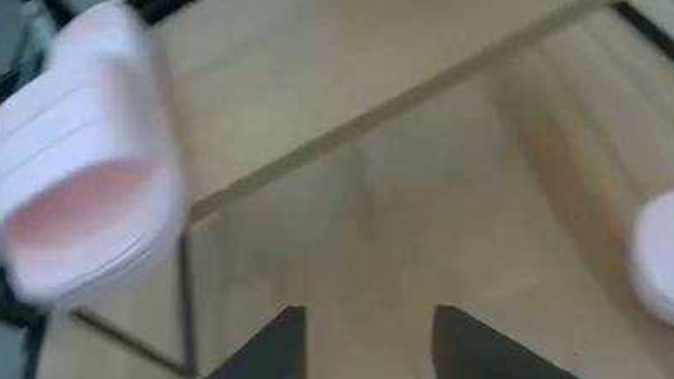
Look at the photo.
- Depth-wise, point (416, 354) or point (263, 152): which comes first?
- point (263, 152)
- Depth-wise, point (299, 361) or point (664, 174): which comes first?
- point (299, 361)
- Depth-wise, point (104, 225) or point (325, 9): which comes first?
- point (104, 225)
